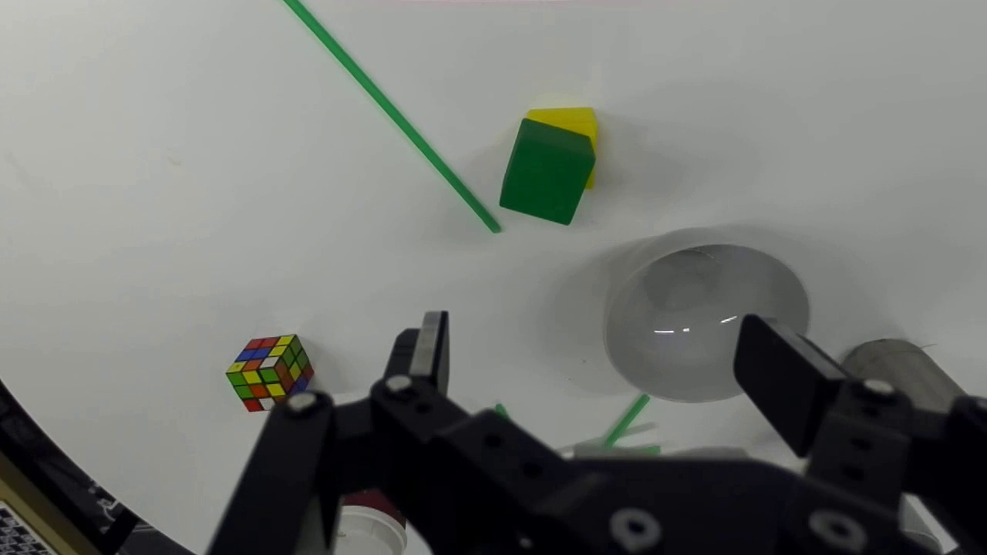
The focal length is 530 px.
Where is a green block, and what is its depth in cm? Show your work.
Pixel: (553, 159)
Edge pixels: (510, 161), (585, 183)
Size in pixels = sqrt((585 - 510)**2 + (183 - 161)**2) = 78 px
Actual size ~ 5.0 cm
Depth = focal length * actual size / size in pixels = 530 * 5.0 / 78 = 34.0 cm
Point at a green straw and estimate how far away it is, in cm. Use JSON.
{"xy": [330, 43], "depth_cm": 40.0}
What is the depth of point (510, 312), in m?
0.511
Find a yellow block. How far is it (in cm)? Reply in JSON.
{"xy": [570, 118], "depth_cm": 38.1}
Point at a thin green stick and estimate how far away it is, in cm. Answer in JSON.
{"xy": [614, 436], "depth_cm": 58.0}
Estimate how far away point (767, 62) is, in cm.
37.8
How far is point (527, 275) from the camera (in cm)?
48.8
